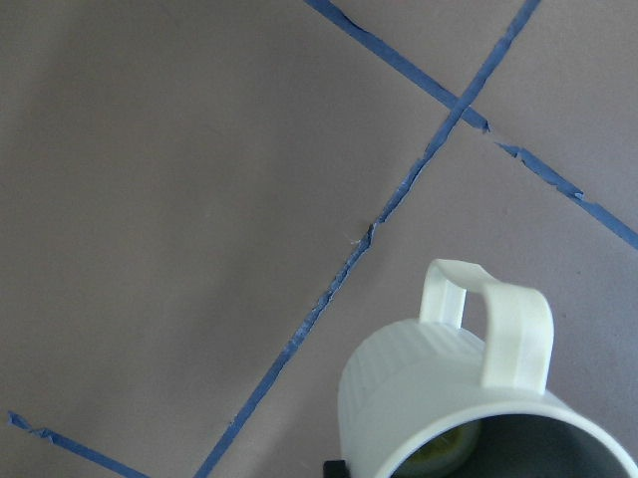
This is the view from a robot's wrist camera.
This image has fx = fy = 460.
the point at (50, 39) further from lens than the point at (515, 460)
Format: JSON
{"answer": true}

the point at (381, 297) further from lens than the point at (124, 92)
Format: JSON
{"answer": true}

Say the depth of the point at (13, 207). I need it in meters. Format: JSON
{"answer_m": 0.332}

Compute the depth of the point at (521, 276) in camera coordinates. I need it in meters. Format: JSON
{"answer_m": 0.378}

From this vantage point, how far off is the point at (195, 337)? I need it in meters. Format: JSON
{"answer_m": 0.366}

Say how far the point at (515, 460) is from the point at (381, 297). I need it in meters. Format: JSON
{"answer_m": 0.196}

How far do you reckon the point at (195, 337) is from the point at (50, 39)? I need it in meters. Format: JSON
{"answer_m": 0.234}

